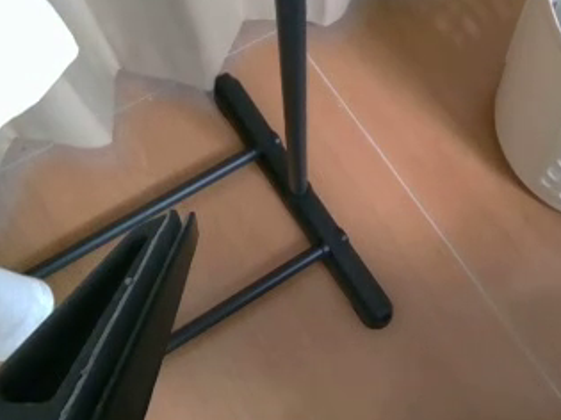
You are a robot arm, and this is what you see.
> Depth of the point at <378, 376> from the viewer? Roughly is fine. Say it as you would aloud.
seventy centimetres
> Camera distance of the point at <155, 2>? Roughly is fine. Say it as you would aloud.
sixty-seven centimetres
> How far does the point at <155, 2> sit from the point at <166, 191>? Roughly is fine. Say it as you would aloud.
twenty-four centimetres
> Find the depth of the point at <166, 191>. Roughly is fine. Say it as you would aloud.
eighty-one centimetres
